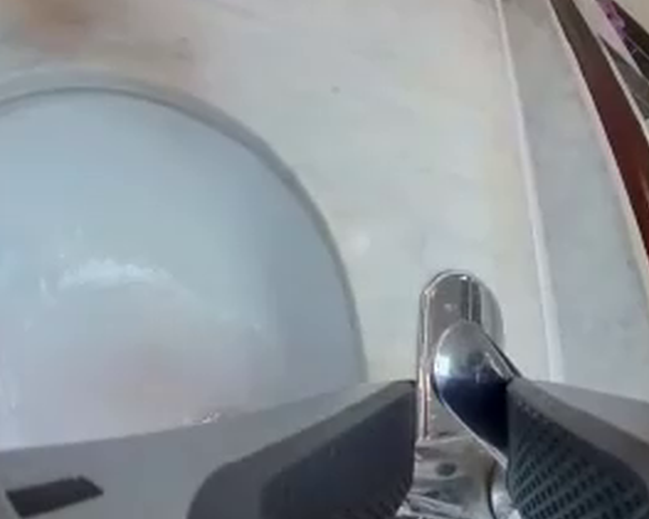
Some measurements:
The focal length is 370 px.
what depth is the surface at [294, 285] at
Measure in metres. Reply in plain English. Its depth is about 0.231 m.
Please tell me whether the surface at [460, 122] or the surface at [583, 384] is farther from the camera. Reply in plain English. Probably the surface at [460, 122].
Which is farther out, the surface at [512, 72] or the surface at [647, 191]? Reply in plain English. The surface at [512, 72] is the farther one.
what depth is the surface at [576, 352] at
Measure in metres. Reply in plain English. Maybe 0.235 m.
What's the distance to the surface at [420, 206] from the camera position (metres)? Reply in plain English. It's roughly 0.282 m from the lens.
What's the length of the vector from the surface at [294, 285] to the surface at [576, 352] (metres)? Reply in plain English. They're about 0.205 m apart.
